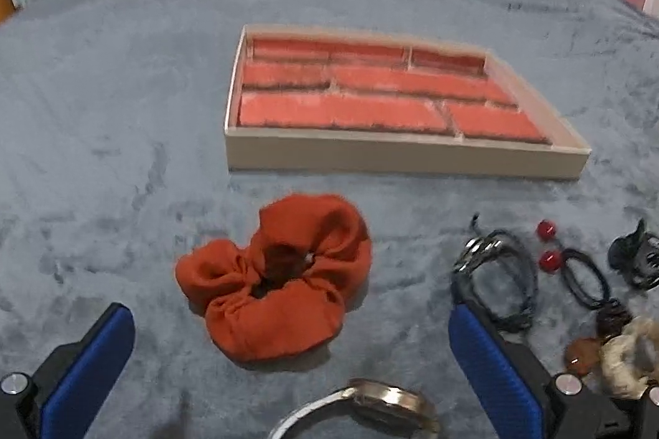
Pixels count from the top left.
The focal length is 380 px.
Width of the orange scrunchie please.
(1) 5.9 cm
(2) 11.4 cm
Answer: (1) 5.9 cm
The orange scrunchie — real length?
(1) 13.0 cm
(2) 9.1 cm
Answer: (2) 9.1 cm
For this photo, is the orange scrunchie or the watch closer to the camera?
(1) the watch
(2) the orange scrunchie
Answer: (1) the watch
